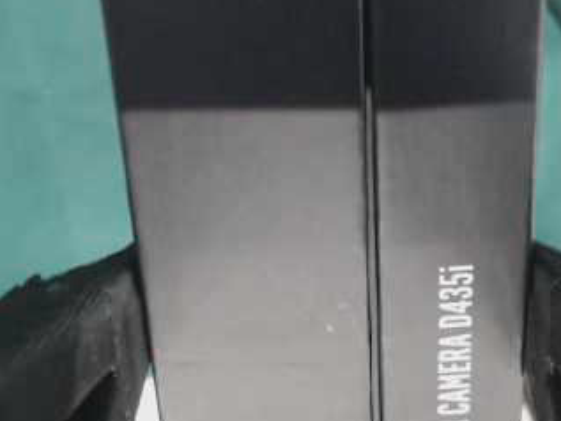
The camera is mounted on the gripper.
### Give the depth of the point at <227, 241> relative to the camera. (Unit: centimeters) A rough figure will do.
15 centimeters

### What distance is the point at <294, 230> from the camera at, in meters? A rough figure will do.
0.15 meters

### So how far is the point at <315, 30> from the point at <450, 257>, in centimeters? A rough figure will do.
4 centimeters

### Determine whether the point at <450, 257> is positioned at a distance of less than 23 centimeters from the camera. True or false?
true

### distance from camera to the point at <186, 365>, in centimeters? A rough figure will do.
16 centimeters

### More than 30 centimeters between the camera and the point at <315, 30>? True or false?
false

